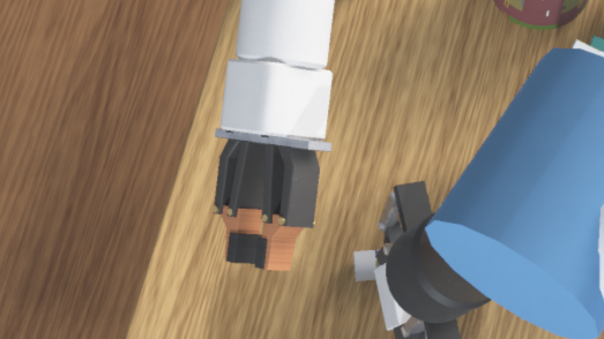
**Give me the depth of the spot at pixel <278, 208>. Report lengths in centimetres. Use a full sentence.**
The spot at pixel <278, 208> lies at roughly 112.3 centimetres from the camera.

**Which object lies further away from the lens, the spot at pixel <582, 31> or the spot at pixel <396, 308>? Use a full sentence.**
Between the spot at pixel <396, 308> and the spot at pixel <582, 31>, the one that lies farther from the camera is the spot at pixel <582, 31>.

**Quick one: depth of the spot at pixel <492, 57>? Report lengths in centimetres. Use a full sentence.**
In this image, the depth of the spot at pixel <492, 57> is roughly 129.4 centimetres.

